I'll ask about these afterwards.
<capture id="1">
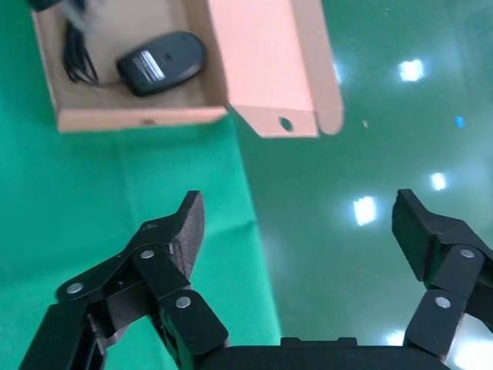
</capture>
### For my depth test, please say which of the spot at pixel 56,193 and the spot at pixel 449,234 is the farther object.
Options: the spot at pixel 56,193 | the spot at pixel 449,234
the spot at pixel 56,193

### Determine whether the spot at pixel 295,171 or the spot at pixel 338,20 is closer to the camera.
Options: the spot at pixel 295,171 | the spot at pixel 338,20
the spot at pixel 295,171

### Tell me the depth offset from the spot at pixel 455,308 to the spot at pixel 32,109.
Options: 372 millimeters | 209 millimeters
209 millimeters

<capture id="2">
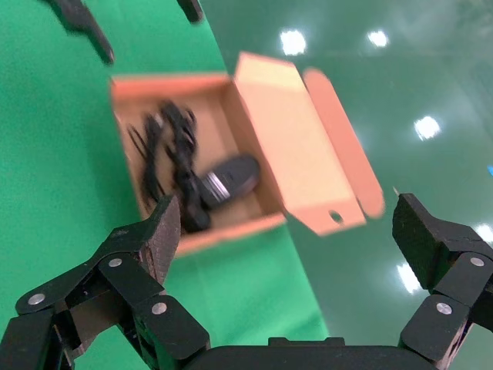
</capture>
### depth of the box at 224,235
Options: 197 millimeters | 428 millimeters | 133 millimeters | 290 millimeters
428 millimeters

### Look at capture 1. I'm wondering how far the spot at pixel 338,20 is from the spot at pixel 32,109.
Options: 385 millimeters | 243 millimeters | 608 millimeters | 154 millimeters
385 millimeters

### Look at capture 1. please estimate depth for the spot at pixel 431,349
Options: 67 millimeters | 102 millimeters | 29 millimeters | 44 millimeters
67 millimeters

